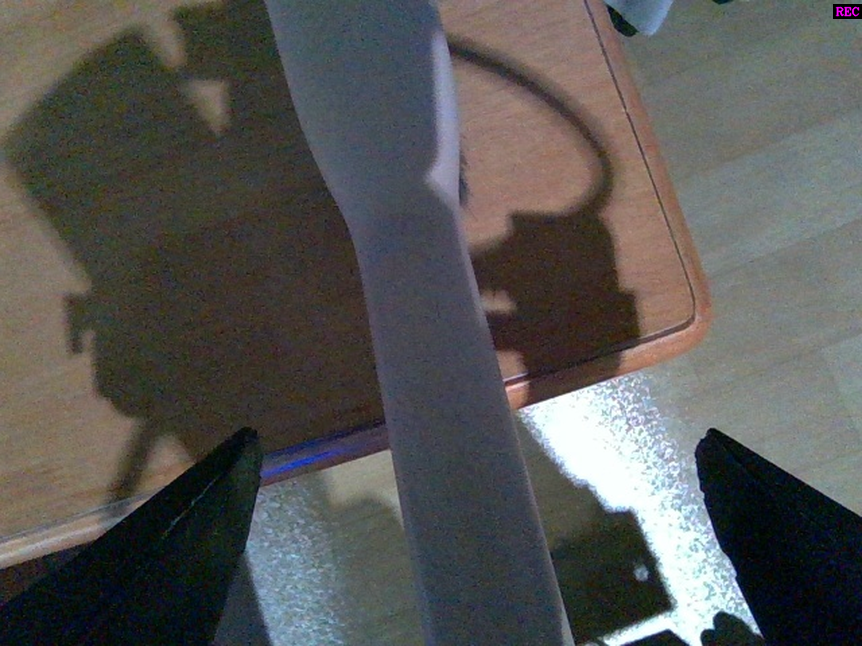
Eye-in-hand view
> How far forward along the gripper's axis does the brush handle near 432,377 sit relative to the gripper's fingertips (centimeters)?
0.8 cm
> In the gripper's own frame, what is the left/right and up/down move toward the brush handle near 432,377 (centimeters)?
Left 0.8 cm, up 1.1 cm
